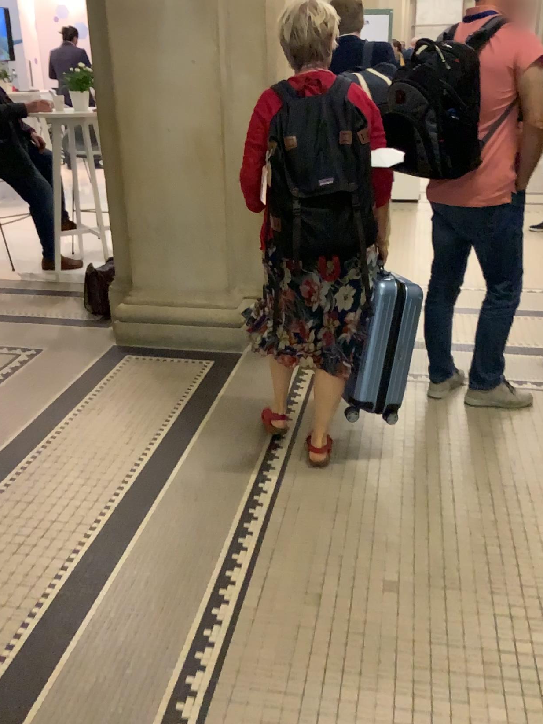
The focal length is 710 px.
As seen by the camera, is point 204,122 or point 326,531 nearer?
point 326,531

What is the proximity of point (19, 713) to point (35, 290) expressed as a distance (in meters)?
3.48

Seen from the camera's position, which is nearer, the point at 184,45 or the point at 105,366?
the point at 184,45

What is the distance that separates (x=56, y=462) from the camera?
2.74m

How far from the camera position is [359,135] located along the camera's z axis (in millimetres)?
2155

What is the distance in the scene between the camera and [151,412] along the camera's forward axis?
313cm

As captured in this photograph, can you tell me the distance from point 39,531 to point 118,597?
1.49ft

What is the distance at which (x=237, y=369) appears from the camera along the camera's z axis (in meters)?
3.58

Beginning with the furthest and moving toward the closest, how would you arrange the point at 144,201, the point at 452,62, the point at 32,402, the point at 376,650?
the point at 144,201 → the point at 32,402 → the point at 452,62 → the point at 376,650

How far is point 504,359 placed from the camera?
139 inches

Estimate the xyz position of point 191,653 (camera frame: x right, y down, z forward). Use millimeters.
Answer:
(-210, 763, 1847)

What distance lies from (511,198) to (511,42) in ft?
1.86

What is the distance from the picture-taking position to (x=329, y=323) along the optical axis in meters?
2.42

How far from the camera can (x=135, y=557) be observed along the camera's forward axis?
221cm

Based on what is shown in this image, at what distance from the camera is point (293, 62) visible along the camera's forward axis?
7.43ft

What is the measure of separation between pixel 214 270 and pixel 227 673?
2.30m

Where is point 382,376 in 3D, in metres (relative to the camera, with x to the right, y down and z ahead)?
(0.40, 0.05, 2.52)

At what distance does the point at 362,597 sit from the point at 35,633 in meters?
0.91

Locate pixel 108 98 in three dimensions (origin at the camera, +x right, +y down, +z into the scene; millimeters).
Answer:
(-789, -1274, 3433)

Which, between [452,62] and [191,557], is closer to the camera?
[191,557]

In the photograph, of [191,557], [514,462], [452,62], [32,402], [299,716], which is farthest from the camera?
[32,402]

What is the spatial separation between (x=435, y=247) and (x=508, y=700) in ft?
6.09

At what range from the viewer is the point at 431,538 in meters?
2.28
